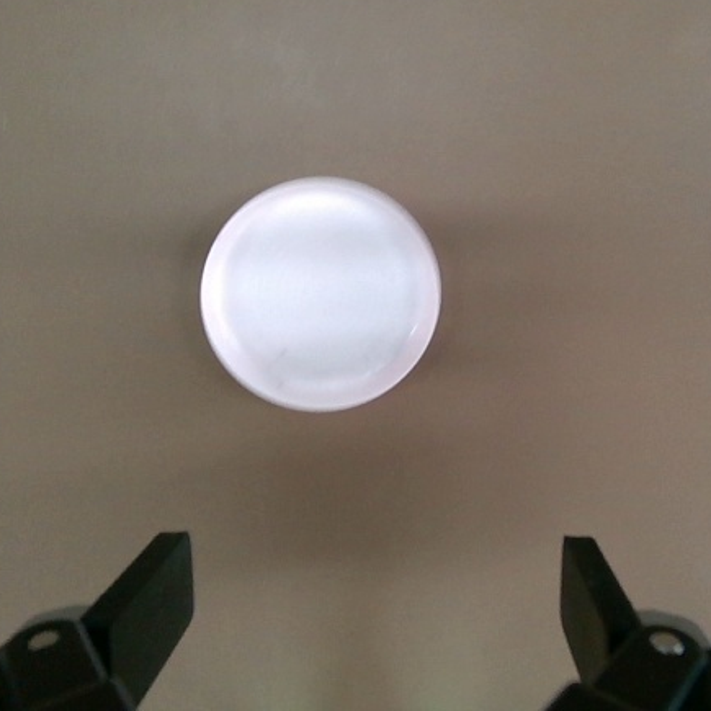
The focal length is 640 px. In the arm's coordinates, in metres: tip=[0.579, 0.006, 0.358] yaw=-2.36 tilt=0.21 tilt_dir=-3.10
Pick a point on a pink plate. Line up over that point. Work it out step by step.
Pink plate: pixel (321, 293)
Spot straight below the gripper: (337, 284)
Error right in the image ≈ -0.013 m
Error up in the image ≈ -0.006 m
Image right, in the arm's axes = (cos(yaw), sin(yaw)) = (cos(-2.36), sin(-2.36)) = (-0.710, -0.704)
Image up, in the arm's axes = (-sin(yaw), cos(yaw)) = (0.704, -0.710)
Move = error right × image right + error up × image up = -0.013 × (-0.710, -0.704) + (-0.006) × (0.704, -0.710) = (0.005, 0.013) m
New position = tip + move = (0.579, 0.006) + (0.005, 0.013) = (0.584, 0.019) m
Distance to move = √(0.005² + 0.013²) = 0.014 m
Lined up already (within 0.02 m)? 0.014 < 0.02, so yes
